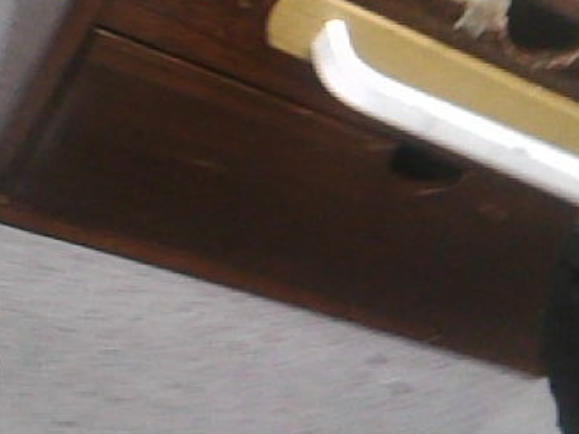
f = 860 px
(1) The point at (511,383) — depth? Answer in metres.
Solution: 0.495 metres.
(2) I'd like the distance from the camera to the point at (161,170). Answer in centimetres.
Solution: 36.7 centimetres.
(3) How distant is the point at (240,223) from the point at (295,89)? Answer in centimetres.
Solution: 8.0 centimetres.
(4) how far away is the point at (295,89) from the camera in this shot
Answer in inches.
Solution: 13.5 inches.
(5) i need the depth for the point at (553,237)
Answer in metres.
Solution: 0.424 metres.
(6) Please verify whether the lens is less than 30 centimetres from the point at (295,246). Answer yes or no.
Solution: No.
